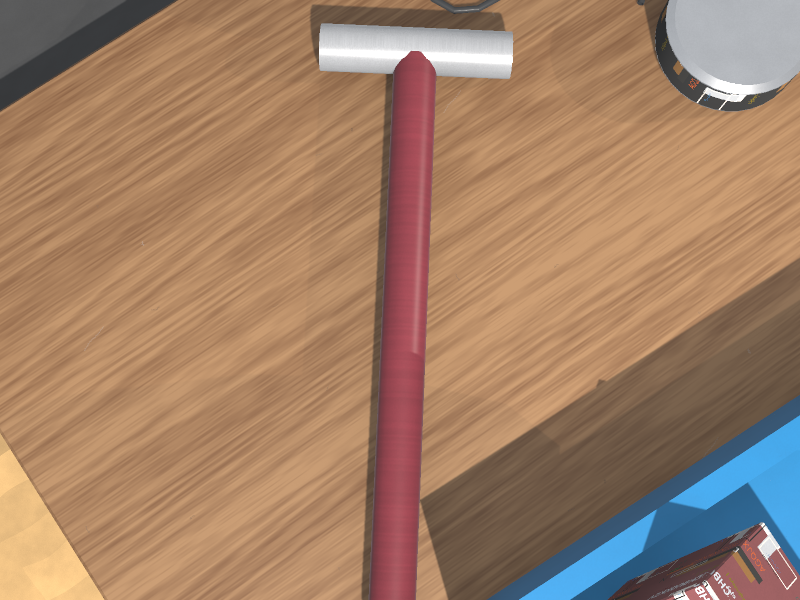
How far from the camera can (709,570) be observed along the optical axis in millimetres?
501

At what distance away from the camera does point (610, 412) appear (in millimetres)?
617

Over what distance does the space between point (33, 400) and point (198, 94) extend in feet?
0.653

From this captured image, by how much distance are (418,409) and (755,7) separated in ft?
0.969

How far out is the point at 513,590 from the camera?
0.567 metres

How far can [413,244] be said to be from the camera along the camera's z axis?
1.994ft

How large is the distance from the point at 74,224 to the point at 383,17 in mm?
218

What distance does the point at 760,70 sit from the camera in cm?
61.8

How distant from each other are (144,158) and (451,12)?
200mm

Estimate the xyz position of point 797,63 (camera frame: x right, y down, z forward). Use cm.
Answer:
(22.2, -13.2, 61.9)

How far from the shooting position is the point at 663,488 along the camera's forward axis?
1.940 feet

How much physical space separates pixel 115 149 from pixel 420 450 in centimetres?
24.8

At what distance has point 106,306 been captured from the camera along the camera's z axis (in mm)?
626

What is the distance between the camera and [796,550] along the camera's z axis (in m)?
0.600

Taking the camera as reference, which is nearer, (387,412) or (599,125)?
(387,412)

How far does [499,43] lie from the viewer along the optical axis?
629mm

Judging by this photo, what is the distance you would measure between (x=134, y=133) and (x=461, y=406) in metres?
0.247

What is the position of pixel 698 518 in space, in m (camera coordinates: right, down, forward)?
(0.163, 0.119, 0.603)

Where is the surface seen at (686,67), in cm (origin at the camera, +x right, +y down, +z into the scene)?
(16.1, -13.0, 62.2)
